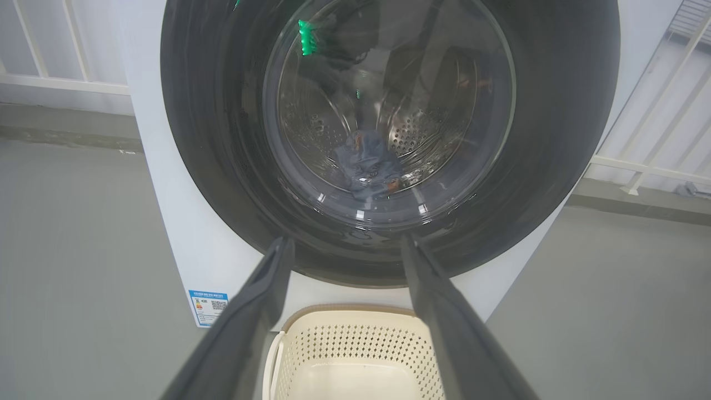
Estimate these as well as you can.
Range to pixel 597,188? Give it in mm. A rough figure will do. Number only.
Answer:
1253
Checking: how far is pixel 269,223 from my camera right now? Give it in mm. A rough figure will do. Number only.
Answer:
343
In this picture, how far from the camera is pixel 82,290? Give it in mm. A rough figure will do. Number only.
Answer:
547
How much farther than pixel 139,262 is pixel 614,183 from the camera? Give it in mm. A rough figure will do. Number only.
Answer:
701
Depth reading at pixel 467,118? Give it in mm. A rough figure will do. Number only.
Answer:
336
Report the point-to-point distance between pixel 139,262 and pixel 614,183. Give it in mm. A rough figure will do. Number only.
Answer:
1976
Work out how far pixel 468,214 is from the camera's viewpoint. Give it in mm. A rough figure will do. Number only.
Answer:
355
